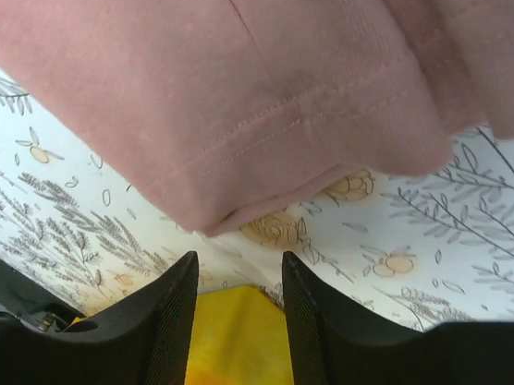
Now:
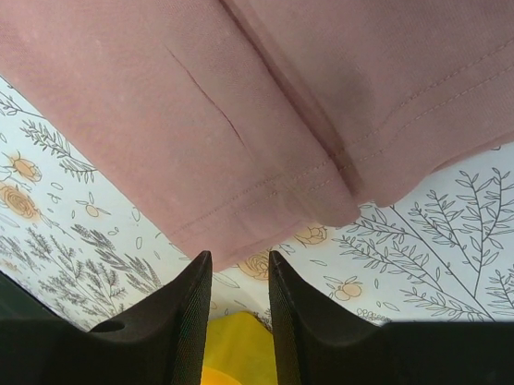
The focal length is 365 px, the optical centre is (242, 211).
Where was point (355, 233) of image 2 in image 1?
[419, 185]
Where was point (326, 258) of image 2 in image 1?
[368, 222]
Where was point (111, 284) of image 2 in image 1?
[82, 248]
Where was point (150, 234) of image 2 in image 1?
[119, 186]
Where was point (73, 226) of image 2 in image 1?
[21, 176]
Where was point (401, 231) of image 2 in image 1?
[499, 182]
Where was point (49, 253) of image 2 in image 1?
[2, 210]
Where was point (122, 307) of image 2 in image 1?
[99, 275]
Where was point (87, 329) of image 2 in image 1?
[65, 297]
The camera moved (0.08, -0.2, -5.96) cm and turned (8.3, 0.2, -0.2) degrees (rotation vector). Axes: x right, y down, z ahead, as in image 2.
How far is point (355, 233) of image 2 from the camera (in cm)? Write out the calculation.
Match in image 1: (419, 185)
Lens distortion: small
Corrected for the turn = (419, 185) rotated by (-8.3, -0.2, 0.2) degrees = (417, 239)
Parallax in x = 417 - 355 = 62 px
Pixels from centre = 417 - 242 = 175 px
Depth = (focal length * move right - pixels from centre * move ahead) / parallax = (365 * 0.08 - 175 * (-5.96)) / 62 = (29.2 - (-1043)) / 62 = 1072.2 / 62 = 17.3 cm
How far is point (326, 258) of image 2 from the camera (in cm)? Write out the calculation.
Match in image 1: (368, 222)
Lens distortion: small
Corrected for the turn = (368, 222) rotated by (-8.3, -0.2, 0.2) degrees = (368, 276)
Parallax in x = 368 - 326 = 42 px
Pixels from centre = 368 - 242 = 126 px
Depth = (focal length * move right - pixels from centre * move ahead) / parallax = (365 * 0.08 - 126 * (-5.96)) / 42 = (29.2 - (-750.96)) / 42 = 780.16 / 42 = 18.6 cm
